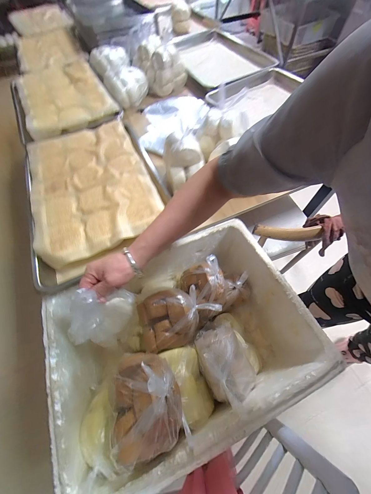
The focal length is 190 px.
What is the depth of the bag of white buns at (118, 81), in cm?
90.4
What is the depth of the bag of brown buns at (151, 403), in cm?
36.1
